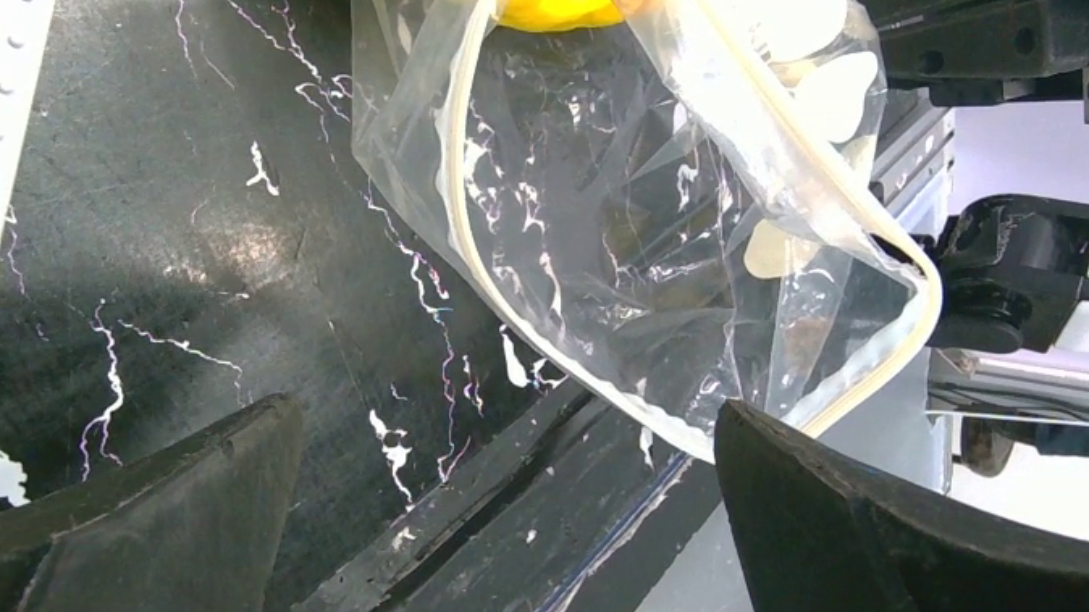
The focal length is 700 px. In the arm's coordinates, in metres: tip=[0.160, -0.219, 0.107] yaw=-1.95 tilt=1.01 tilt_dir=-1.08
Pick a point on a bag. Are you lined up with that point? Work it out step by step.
Bag: pixel (621, 83)
Going straight down, the gripper lands at: (284, 348)
Offset right in the picture ≈ 0.165 m
Offset up in the picture ≈ 0.097 m
Picture right, in the arm's axes = (cos(yaw), sin(yaw)) = (cos(-1.95), sin(-1.95)) = (-0.370, -0.929)
Picture up, in the arm's axes = (-sin(yaw), cos(yaw)) = (0.929, -0.370)
Move = offset right * picture right + offset up * picture up = 0.165 * (-0.370, -0.929) + 0.097 * (0.929, -0.370) = (0.029, -0.189) m
Goal = tip + move = (0.160, -0.219) + (0.029, -0.189) = (0.189, -0.408) m
Distance to move = sqrt(0.029^2 + (-0.189)^2) = 0.191 m
Lined up (within 0.02 m)? 0.191 >= 0.02, so no
